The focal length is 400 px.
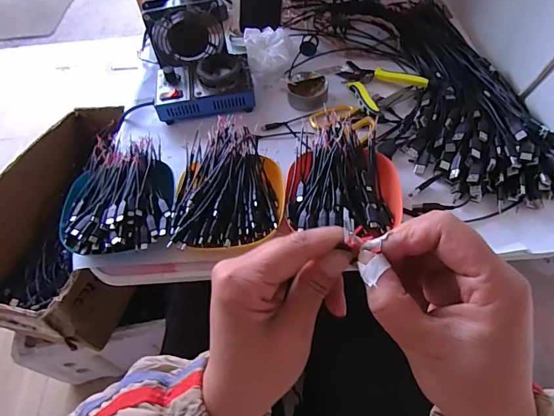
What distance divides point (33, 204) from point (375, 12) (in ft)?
2.45

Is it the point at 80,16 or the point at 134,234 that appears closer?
the point at 134,234

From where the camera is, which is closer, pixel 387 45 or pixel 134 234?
pixel 134 234

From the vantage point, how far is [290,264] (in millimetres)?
219

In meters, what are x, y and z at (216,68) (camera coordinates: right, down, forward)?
(-0.091, -0.212, 0.595)

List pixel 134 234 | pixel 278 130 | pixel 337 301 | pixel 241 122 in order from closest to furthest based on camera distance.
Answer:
pixel 337 301
pixel 134 234
pixel 241 122
pixel 278 130

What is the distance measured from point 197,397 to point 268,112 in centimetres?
45.7

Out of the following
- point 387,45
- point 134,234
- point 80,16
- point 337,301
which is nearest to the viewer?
point 337,301

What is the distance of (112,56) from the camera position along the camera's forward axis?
5.176 feet

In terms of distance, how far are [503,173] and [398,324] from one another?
364mm

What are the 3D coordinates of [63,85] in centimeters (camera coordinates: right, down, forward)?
(-82.4, -47.5, 151.6)

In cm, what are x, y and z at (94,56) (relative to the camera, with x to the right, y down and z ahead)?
(-73.9, -61.4, 159.0)

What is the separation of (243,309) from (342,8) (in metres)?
0.61

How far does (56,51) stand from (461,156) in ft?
5.66

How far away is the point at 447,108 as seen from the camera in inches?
21.33

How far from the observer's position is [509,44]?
0.58 meters

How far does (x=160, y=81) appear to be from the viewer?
1.986 ft

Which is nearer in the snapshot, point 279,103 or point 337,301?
point 337,301

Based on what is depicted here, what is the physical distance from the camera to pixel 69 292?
587 mm

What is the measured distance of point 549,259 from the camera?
1.634 feet

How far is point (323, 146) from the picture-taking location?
0.50 meters

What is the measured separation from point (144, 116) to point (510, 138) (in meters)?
0.52

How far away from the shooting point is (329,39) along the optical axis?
0.66 metres
